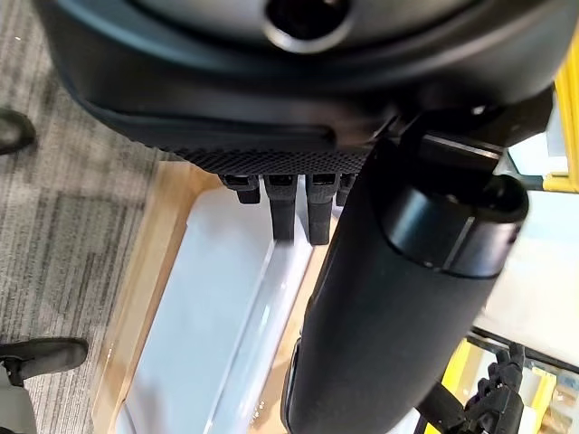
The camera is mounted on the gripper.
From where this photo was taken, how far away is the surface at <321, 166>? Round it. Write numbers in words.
Nine centimetres
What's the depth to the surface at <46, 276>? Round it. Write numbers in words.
Forty-eight centimetres
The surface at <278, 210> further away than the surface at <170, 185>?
No
